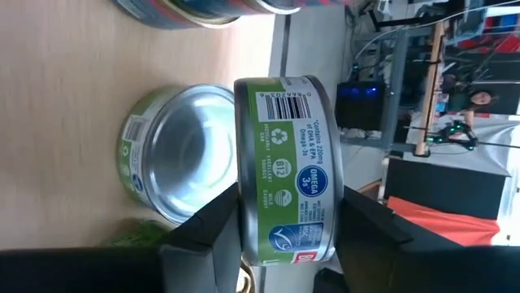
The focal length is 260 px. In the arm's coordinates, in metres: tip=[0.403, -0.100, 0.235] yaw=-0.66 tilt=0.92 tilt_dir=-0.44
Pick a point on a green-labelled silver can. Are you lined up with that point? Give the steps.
Green-labelled silver can: pixel (283, 163)
Spot straight below the gripper: (194, 167)
Offset right in the image ~ -0.019 m (measured in the arm's xy plane; from this camera angle, the point appears right of the landing spot)
Offset up in the image ~ 0.018 m
Image right, in the arm's axes = (cos(yaw), sin(yaw)) = (cos(-0.66), sin(-0.66)) = (0.790, -0.613)
Image up, in the arm's axes = (-sin(yaw), cos(yaw)) = (0.613, 0.790)
Move = offset right * image right + offset up * image up = -0.019 * (0.790, -0.613) + 0.018 * (0.613, 0.790) = (-0.004, 0.026) m
New position = tip + move = (0.403, -0.100) + (-0.004, 0.026) = (0.399, -0.074) m
Distance to move = sqrt((-0.004)**2 + 0.026**2) = 0.026 m
Lined up (within 0.02 m)? 0.026 >= 0.02, so no
